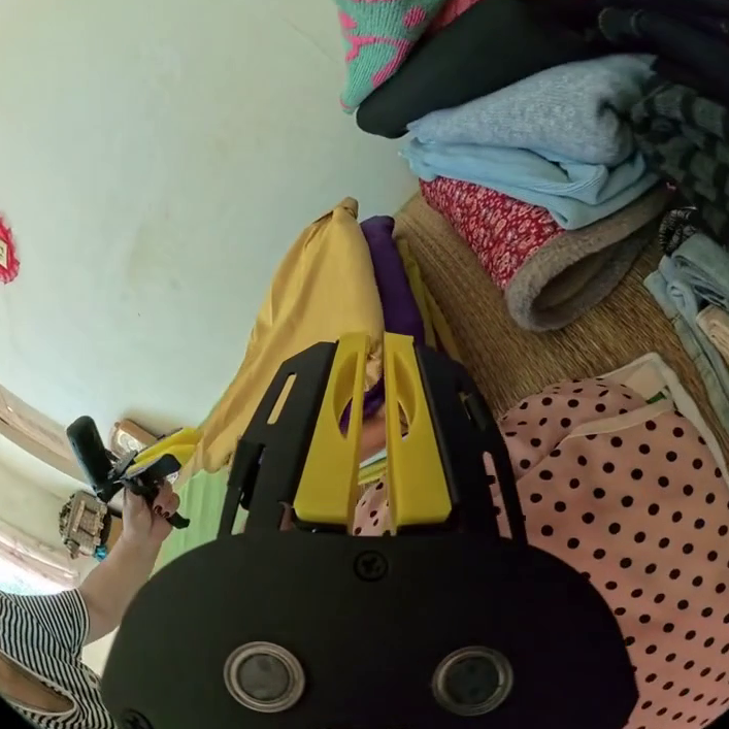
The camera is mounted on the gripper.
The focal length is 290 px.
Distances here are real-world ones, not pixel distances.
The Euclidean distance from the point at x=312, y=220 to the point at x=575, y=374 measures 585 millimetres.
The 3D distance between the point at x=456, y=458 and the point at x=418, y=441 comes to 11 millimetres.
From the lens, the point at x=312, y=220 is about 590 millimetres away.
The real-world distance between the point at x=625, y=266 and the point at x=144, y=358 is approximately 1158 millimetres.
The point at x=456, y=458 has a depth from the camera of 71 millimetres.
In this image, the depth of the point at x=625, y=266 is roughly 189 millimetres.
